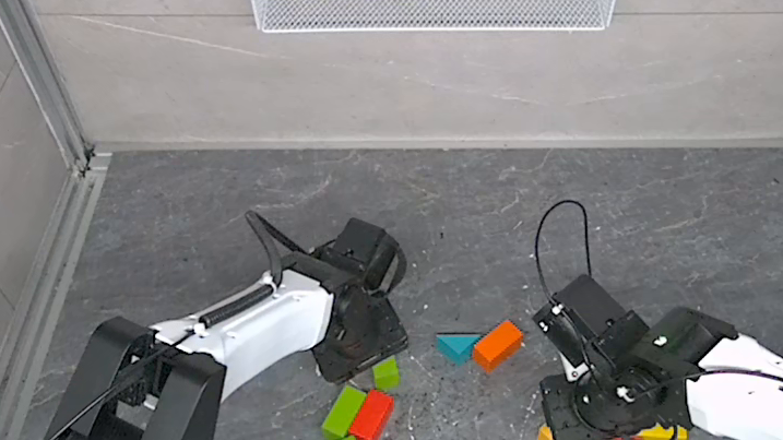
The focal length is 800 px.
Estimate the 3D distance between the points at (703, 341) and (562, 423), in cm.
20.2
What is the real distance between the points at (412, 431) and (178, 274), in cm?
39.3
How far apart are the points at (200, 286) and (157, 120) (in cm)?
31.0
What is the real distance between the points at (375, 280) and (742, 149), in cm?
71.7
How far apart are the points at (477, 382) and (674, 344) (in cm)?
41.3
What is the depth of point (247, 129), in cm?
124.3
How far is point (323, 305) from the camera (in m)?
0.674
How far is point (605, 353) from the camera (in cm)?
65.0
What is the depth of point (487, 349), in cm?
97.9
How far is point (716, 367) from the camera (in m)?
0.570
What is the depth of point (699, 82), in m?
1.172
